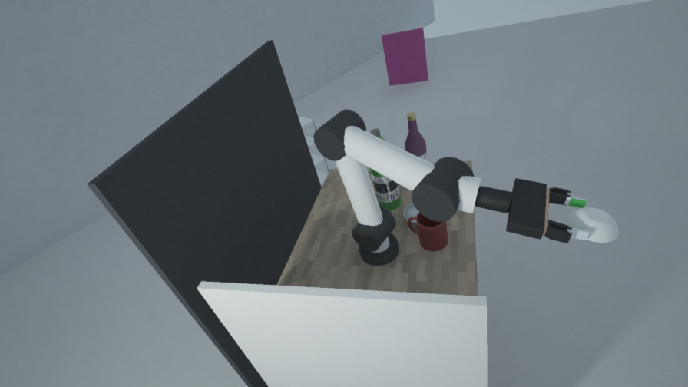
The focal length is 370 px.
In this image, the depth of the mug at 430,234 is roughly 110.5 centimetres.
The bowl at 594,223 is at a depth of 66.5 centimetres.
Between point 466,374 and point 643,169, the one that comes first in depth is point 466,374.
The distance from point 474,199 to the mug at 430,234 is 39.1 centimetres.
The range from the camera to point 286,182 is 143.2 centimetres.
